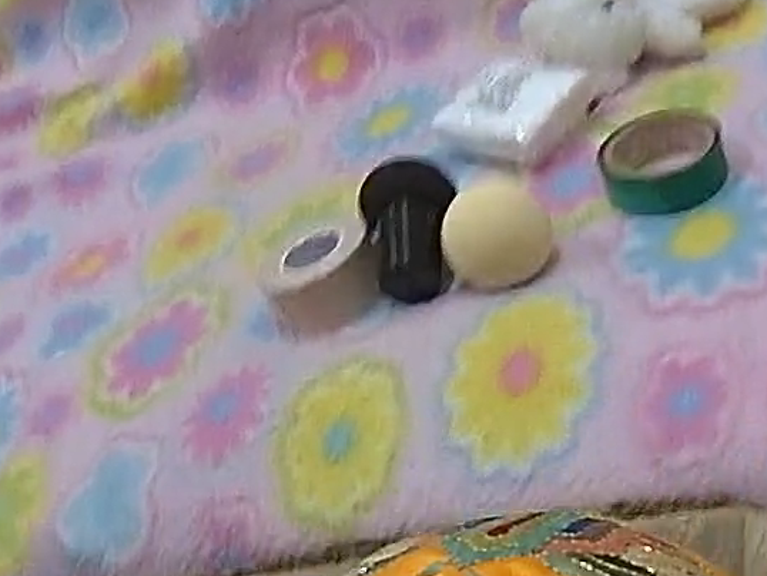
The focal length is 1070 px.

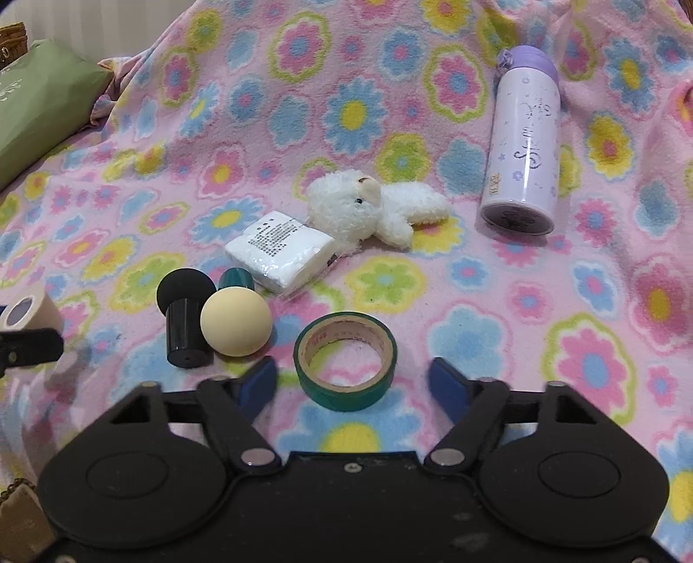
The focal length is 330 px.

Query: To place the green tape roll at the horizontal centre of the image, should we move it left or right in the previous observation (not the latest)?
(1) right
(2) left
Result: 2
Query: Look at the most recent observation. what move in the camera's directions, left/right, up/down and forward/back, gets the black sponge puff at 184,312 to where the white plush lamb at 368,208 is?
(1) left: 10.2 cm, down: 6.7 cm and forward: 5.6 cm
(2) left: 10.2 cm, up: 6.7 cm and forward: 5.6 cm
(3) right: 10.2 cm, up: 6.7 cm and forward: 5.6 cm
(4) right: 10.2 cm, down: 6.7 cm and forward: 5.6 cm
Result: 3
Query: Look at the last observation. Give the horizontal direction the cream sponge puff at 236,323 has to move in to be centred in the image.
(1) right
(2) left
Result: 1
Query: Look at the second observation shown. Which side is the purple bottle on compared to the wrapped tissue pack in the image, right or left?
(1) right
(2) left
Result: 1
